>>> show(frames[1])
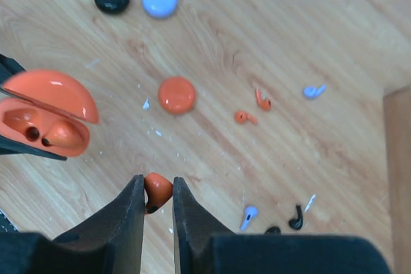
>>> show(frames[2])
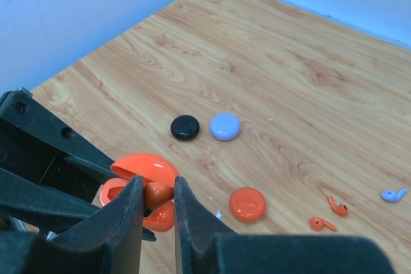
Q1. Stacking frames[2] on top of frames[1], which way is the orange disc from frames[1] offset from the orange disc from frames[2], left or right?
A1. left

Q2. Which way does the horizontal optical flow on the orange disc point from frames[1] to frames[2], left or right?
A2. right

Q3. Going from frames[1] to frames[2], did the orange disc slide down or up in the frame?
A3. down

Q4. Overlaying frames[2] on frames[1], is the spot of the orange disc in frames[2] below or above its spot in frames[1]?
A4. below

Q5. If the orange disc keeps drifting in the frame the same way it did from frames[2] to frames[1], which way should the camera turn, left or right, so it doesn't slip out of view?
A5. left

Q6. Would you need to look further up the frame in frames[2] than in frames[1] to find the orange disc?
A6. no

